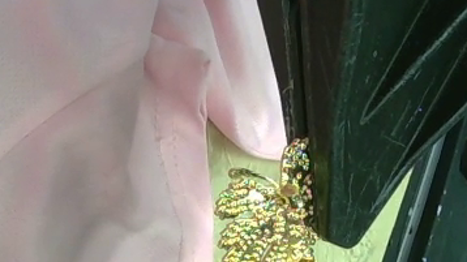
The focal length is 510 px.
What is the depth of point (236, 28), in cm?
20.3
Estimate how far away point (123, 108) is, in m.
0.17
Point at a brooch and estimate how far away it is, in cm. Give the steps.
Location: (266, 231)
Opposite edges: (226, 223), (310, 213)
Apparent span = √((310 − 226)² + (223 − 213)²) = 85 px
Real span ≈ 2.2 cm
Distance = focal length × real span / apparent span = 510 × 2.2 / 85 = 13.2 cm
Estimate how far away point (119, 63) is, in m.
0.17
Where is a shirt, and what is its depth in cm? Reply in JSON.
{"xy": [8, 116], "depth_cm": 15.4}
